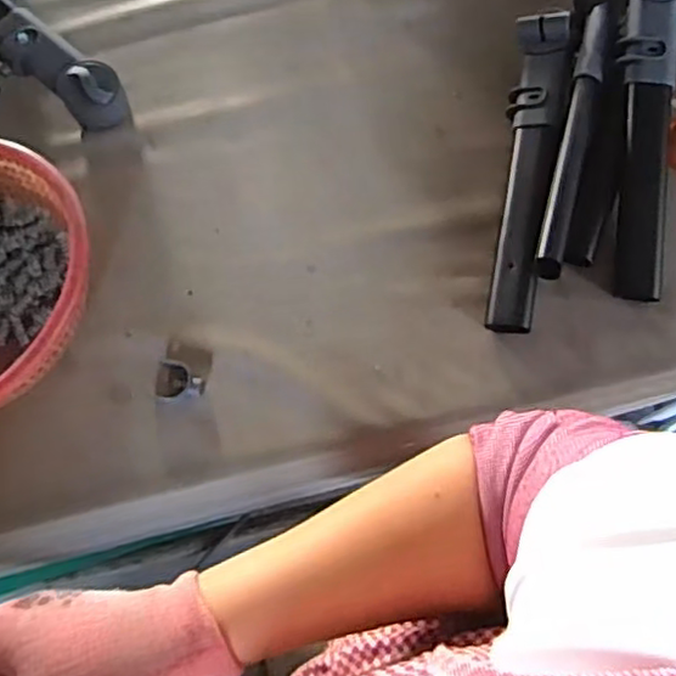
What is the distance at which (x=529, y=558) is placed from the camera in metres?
0.29

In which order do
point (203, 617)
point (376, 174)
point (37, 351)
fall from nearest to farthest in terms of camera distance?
point (203, 617)
point (37, 351)
point (376, 174)

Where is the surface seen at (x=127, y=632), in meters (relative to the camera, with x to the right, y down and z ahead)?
(-0.087, 0.125, 0.354)

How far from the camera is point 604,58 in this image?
0.74m

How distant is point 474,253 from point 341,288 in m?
0.15

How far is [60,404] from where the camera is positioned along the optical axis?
778 mm

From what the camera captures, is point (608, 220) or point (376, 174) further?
point (376, 174)

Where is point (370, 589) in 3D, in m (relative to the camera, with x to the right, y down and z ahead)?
(0.020, 0.117, 0.367)

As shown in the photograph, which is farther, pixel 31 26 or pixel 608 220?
pixel 31 26

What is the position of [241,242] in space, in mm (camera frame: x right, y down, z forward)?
(-98, -110, 810)

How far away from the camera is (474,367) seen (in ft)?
2.37

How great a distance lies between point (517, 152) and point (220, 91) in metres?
0.37

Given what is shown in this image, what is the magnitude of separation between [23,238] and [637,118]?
26.64 inches

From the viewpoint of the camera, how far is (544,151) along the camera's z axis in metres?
0.73

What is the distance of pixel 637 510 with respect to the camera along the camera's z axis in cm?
28.8

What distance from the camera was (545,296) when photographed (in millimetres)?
726

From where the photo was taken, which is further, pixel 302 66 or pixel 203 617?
pixel 302 66

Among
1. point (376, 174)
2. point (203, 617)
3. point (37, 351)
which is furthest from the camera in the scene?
point (376, 174)

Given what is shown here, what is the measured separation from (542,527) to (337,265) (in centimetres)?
51.3

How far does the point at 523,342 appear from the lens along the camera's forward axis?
72.4 cm

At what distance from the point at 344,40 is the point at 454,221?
0.29 meters

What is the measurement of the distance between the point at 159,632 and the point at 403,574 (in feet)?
0.36

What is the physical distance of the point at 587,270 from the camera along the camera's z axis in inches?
28.30
